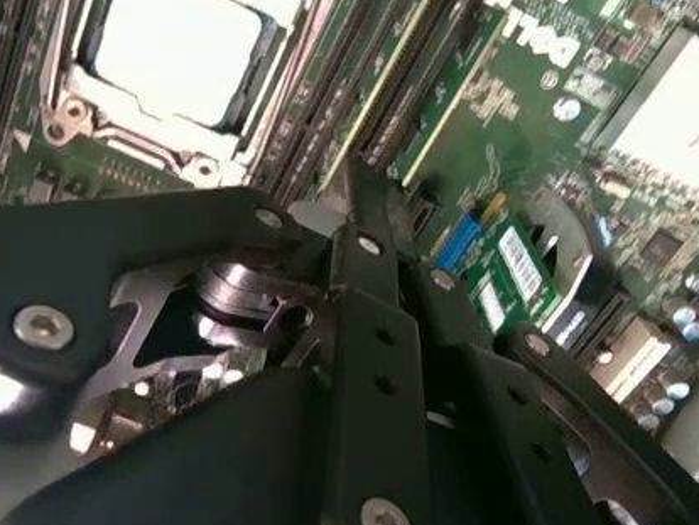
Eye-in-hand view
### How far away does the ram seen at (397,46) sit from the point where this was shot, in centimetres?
21 centimetres

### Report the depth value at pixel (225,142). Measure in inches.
9 inches

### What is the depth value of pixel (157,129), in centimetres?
22 centimetres

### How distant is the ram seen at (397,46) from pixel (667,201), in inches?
4 inches

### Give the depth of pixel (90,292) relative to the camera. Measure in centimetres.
8 centimetres

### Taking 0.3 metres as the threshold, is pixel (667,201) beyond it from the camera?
nope

